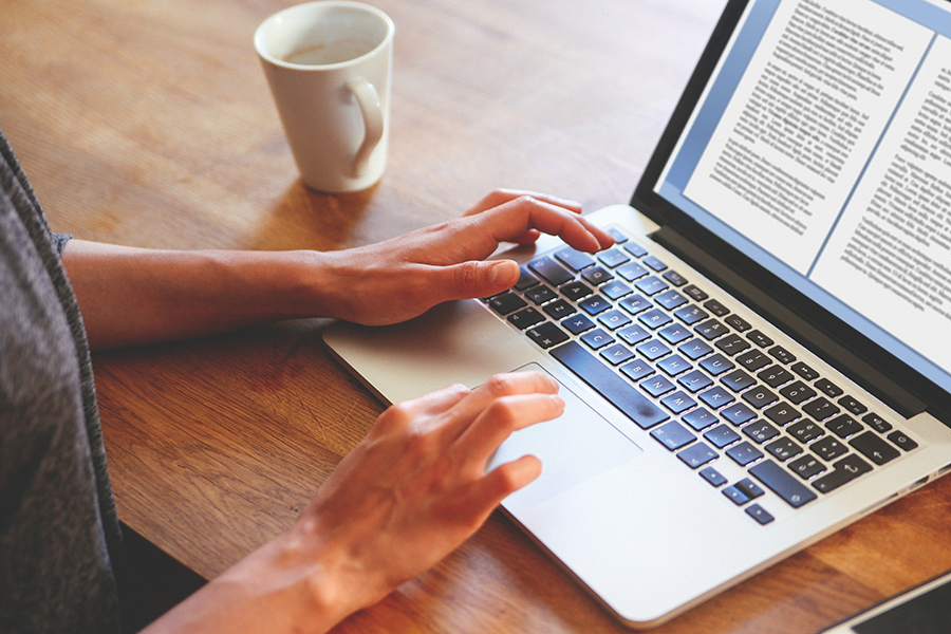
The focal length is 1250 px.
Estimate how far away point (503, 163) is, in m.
0.895
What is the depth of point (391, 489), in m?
0.611
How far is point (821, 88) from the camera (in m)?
0.729
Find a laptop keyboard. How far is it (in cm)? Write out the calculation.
Location: (696, 376)
Edges: (522, 267), (868, 472)
Size in pixels = √((868 − 522)² + (472 − 267)²) = 402 px
Physical size ≈ 22.5 cm
Depth = focal length × physical size / size in pixels = 1250 × 22.5 / 402 = 70.0 cm
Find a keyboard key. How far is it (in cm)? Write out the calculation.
Location: (610, 385)
Edges: (559, 346), (659, 422)
Size in pixels = √((659 − 559)² + (422 − 346)²) = 126 px
Physical size ≈ 7.0 cm
Depth = focal length × physical size / size in pixels = 1250 × 7.0 / 126 = 69.4 cm
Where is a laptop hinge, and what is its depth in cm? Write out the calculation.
Location: (793, 322)
Edges: (655, 231), (922, 409)
Size in pixels = √((922 − 655)² + (409 − 231)²) = 321 px
Physical size ≈ 18.6 cm
Depth = focal length × physical size / size in pixels = 1250 × 18.6 / 321 = 72.4 cm
